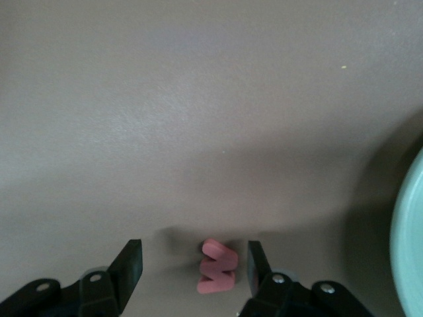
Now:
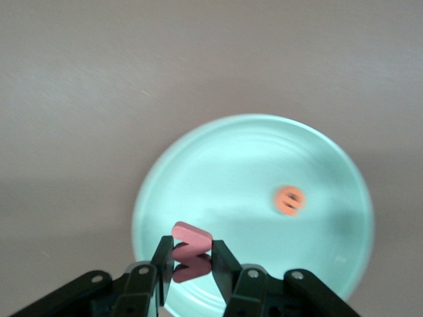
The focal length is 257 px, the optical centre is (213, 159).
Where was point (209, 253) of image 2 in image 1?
moved
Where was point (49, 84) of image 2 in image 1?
[211, 90]
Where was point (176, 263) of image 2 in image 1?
moved
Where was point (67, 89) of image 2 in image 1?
[234, 90]
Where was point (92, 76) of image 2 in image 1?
[266, 64]
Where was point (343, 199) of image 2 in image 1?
out of view
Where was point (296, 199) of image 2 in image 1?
out of view
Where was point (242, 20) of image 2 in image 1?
out of view
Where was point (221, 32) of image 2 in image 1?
out of view
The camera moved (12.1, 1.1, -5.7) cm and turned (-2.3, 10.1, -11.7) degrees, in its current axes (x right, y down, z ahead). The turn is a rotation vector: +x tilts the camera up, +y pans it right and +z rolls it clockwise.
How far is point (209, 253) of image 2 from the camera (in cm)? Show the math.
In image 1: it moved, so can't triangulate
Depth ≈ 14.9 cm
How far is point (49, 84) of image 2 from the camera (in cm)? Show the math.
In image 1: (211, 90)
Lens distortion: small
With the camera's turn undone = (211, 90) rotated by (2.3, -10.1, 11.7) degrees = (181, 74)
Disparity in x = 181 - 49 = 132 px
Pixels from centre = 181 - 213 = -32 px
Depth = (focal length · move right - pixels from centre · move ahead) / disparity = (257 · 12.1 - (-32) · (-5.7)) / 132 = (3109.7 - 182.4) / 132 = 2927.3 / 132 = 22.2 cm
